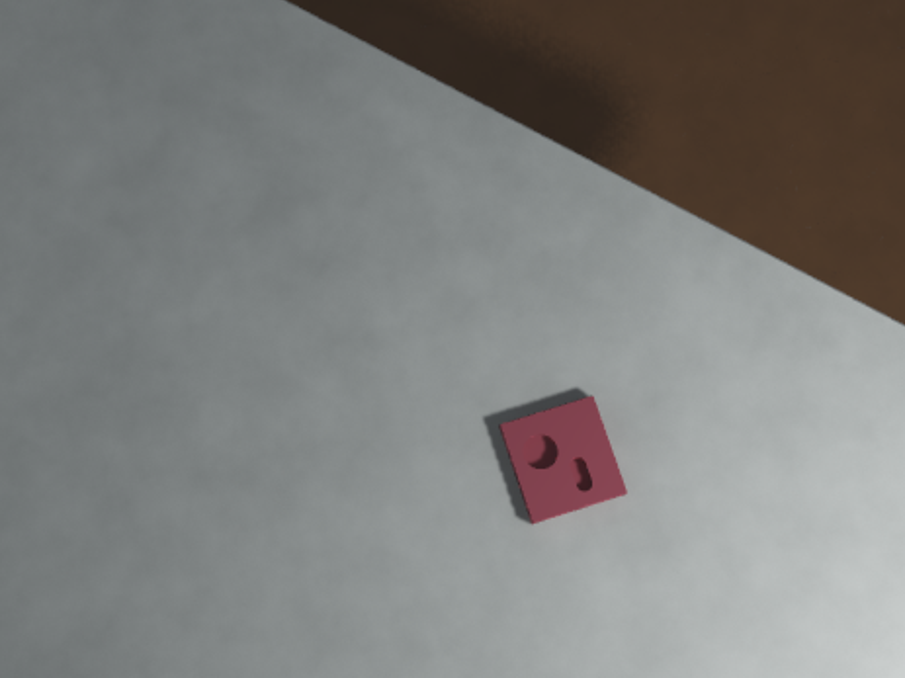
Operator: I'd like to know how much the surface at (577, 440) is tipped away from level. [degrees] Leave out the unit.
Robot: 0
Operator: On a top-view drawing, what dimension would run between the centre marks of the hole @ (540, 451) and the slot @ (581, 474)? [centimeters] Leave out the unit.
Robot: 3.3
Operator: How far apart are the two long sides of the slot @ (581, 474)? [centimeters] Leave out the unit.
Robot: 1.2
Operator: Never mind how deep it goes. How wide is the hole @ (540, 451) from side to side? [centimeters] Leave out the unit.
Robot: 2.5
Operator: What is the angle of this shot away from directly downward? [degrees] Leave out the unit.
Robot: 13
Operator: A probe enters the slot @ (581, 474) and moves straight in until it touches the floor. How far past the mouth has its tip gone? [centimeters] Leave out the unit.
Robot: 0.7
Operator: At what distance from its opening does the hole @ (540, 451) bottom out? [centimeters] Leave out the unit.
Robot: 0.8
